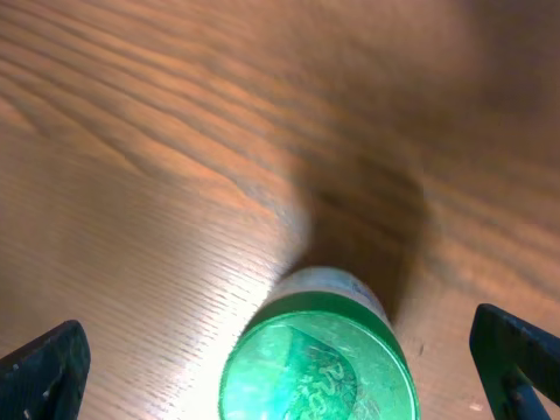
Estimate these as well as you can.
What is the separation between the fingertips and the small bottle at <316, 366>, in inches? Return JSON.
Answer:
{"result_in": 1.4}
